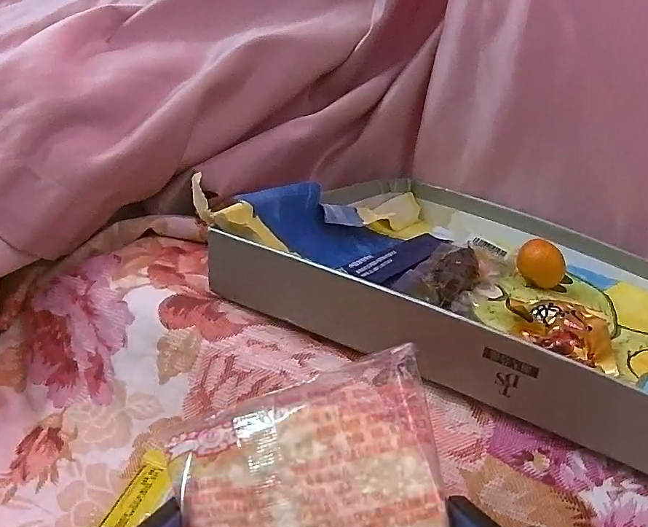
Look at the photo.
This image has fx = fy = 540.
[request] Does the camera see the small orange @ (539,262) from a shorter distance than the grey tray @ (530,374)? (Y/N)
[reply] N
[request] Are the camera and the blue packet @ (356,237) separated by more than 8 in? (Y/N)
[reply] Y
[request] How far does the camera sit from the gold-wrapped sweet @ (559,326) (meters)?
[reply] 0.26 m.
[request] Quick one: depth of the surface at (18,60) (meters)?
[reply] Roughly 0.30 m from the viewpoint.
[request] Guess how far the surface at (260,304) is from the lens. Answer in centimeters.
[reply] It's roughly 27 cm from the lens.
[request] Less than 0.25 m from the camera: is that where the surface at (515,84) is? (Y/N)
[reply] N
